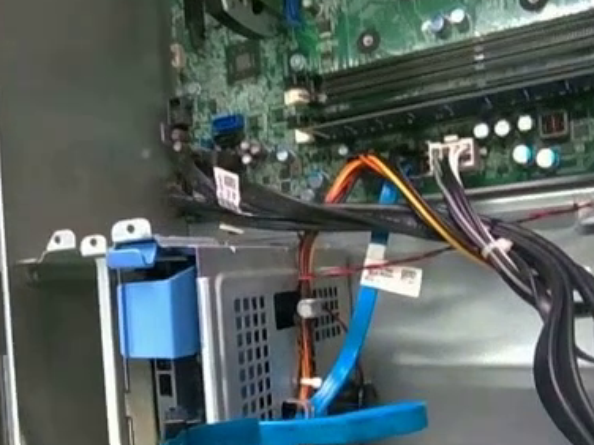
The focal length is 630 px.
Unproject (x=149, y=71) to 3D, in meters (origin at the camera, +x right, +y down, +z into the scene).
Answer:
(-0.084, -0.086, 0.357)

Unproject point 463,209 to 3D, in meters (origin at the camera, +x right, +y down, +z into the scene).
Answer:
(0.064, -0.005, 0.254)

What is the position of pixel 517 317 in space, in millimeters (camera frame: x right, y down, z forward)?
(105, 46, 312)

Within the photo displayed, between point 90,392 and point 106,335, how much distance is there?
79 mm

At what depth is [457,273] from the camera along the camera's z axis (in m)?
0.33

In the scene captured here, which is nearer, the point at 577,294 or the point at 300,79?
the point at 577,294

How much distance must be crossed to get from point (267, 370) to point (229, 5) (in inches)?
6.47

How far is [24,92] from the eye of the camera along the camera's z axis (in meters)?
0.25

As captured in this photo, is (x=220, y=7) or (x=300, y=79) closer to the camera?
(x=220, y=7)

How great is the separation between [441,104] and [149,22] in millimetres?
178

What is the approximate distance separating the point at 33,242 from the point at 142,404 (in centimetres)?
8.4

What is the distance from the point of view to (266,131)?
35.2 centimetres

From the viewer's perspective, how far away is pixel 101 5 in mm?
319

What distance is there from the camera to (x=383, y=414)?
20.6 cm

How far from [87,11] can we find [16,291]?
0.496ft

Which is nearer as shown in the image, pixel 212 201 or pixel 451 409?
pixel 212 201

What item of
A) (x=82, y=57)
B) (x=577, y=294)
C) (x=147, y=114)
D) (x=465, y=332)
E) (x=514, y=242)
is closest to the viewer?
(x=577, y=294)

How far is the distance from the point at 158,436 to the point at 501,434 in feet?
0.60

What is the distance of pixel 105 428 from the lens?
28.9cm

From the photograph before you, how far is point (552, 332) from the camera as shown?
0.20 m

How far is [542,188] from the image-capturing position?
0.30 metres

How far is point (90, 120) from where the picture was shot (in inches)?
11.82

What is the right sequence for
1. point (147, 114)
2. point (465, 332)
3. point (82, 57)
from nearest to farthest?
point (82, 57) < point (465, 332) < point (147, 114)
